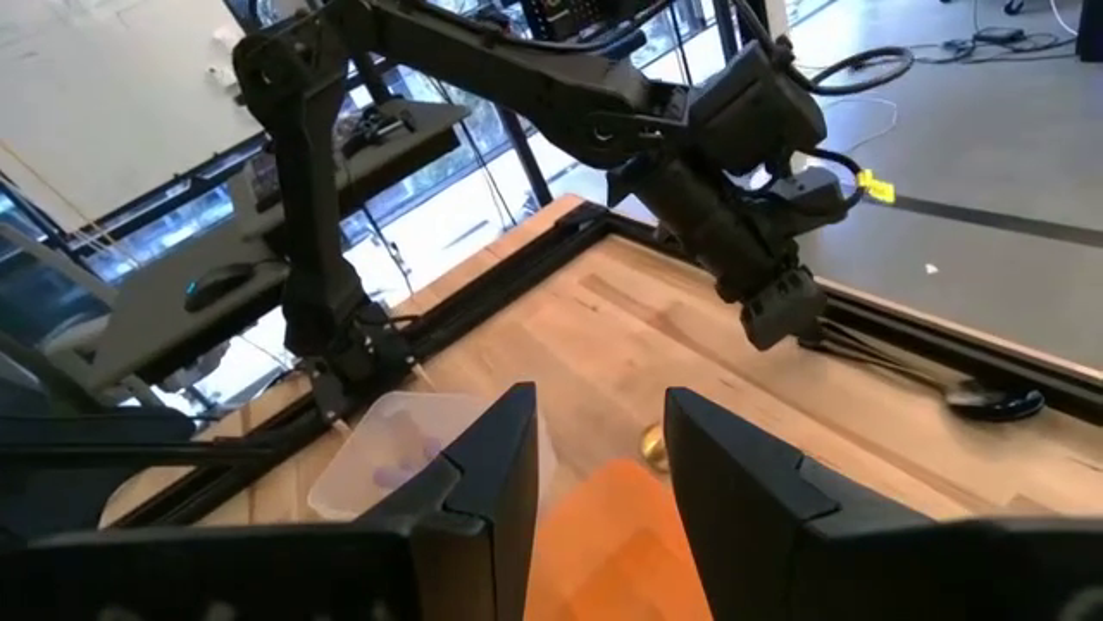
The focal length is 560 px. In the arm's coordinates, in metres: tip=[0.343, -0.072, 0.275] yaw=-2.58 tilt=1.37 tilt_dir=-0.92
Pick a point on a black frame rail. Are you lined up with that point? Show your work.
Black frame rail: pixel (993, 363)
Going straight down, the gripper lands: below the image
Error right in the image ≈ 0.205 m
Error up in the image ≈ 0.227 m
Image right, in the arm's axes = (cos(yaw), sin(yaw)) = (cos(-2.58), sin(-2.58)) = (-0.846, -0.533)
Image up, in the arm's axes = (-sin(yaw), cos(yaw)) = (0.533, -0.846)
Move = error right × image right + error up × image up = 0.205 × (-0.846, -0.533) + 0.227 × (0.533, -0.846) = (-0.052, -0.301) m
Target = tip + move = (0.343, -0.072) + (-0.052, -0.301) = (0.291, -0.373) m
Distance to move = √((-0.052)² + (-0.301)²) = 0.305 m
Lined up (within 0.02 m)? 0.305 ≥ 0.02, so no
